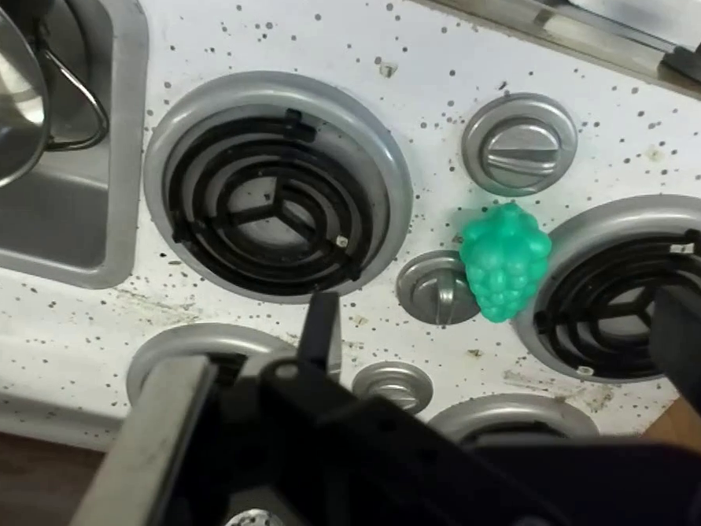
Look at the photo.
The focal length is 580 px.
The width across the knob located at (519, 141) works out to 52 mm.
